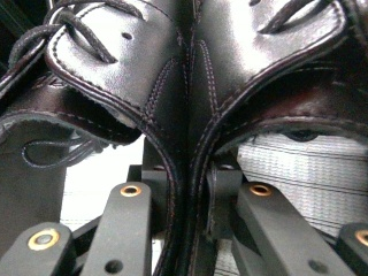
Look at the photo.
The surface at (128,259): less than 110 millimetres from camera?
yep

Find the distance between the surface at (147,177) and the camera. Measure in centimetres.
7.6 centimetres

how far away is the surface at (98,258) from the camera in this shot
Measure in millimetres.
48 millimetres

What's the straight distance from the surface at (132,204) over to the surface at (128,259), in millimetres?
18 millimetres

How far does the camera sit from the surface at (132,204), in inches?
2.6 inches

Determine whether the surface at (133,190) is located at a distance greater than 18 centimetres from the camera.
nope

